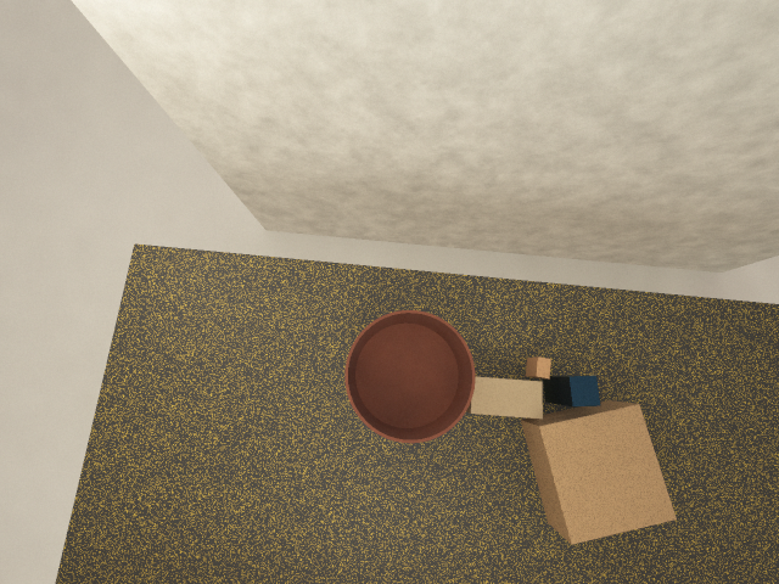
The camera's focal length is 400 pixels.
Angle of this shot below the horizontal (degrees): 78
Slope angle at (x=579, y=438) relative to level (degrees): 0
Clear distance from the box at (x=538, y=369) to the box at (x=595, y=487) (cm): 6.5
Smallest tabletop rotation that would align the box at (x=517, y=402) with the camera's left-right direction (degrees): 4
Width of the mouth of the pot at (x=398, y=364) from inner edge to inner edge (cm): 19.8
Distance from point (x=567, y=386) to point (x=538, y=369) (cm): 6.0
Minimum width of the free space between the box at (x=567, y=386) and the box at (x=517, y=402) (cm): 2.5
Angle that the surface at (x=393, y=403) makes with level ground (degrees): 0
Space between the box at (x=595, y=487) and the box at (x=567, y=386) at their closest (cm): 1.3
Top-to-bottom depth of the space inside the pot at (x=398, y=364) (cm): 10.7
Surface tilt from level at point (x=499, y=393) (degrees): 0
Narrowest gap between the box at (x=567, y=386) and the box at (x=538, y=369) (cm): 0.9
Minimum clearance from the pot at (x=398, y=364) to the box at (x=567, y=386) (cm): 15.0
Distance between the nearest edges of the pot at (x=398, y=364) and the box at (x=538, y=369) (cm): 11.9
